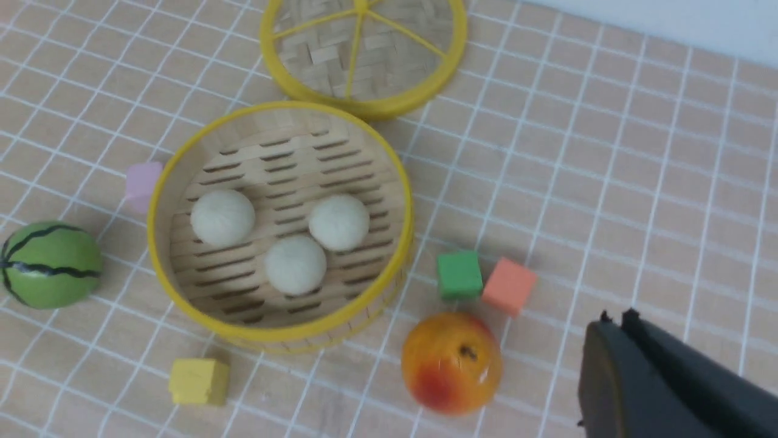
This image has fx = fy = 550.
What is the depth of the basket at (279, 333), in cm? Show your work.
Actual size: about 22.5 cm
Edges: (147, 220), (413, 234)
Size in pixels = sqrt((413 - 147)^2 + (234 - 220)^2) = 266 px
Depth = focal length * actual size / size in pixels = 550 * 22.5 / 266 = 46.5 cm
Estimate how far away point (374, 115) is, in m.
0.560
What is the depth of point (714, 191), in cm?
52.9
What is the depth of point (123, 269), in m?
0.525
